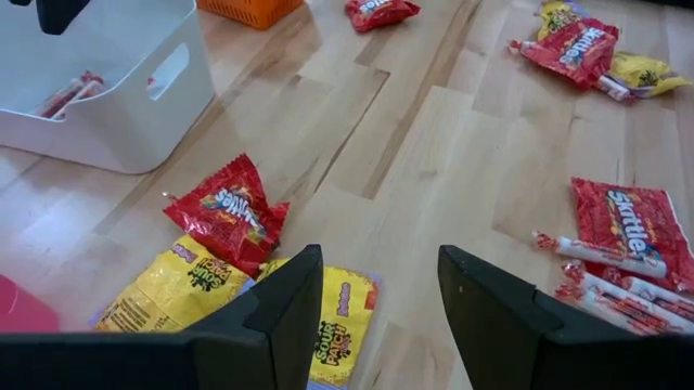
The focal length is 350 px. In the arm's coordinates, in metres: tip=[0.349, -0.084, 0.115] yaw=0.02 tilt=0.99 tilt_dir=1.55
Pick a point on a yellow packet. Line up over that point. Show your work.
Yellow packet: pixel (336, 324)
Where the gripper would land: (356, 350)
Error right in the image ≈ -0.012 m
Error up in the image ≈ 0.014 m
Image right, in the arm's axes = (cos(yaw), sin(yaw)) = (cos(0.02), sin(0.02)) = (1.000, 0.020)
Image up, in the arm's axes = (-sin(yaw), cos(yaw)) = (-0.020, 1.000)
Move = error right × image right + error up × image up = -0.012 × (1.000, 0.020) + 0.014 × (-0.020, 1.000) = (-0.012, 0.014) m
Goal = tip + move = (0.349, -0.084) + (-0.012, 0.014) = (0.337, -0.070) m
Length of the move = √((-0.012)² + 0.014²) = 0.018 m
Lined up before the move (within 0.02 m)? 0.018 < 0.02, so yes
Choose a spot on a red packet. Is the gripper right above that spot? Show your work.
Red packet: pixel (229, 211)
Where the gripper would land: (356, 350)
Error right in the image ≈ -0.087 m
Error up in the image ≈ 0.088 m
Image right, in the arm's axes = (cos(yaw), sin(yaw)) = (cos(0.02), sin(0.02)) = (1.000, 0.020)
Image up, in the arm's axes = (-sin(yaw), cos(yaw)) = (-0.020, 1.000)
Move = error right × image right + error up × image up = -0.087 × (1.000, 0.020) + 0.088 × (-0.020, 1.000) = (-0.089, 0.086) m
Goal = tip + move = (0.349, -0.084) + (-0.089, 0.086) = (0.260, 0.002) m
Length of the move = √((-0.089)² + 0.086²) = 0.124 m
Lined up (within 0.02 m)? 0.124 ≥ 0.02, so no
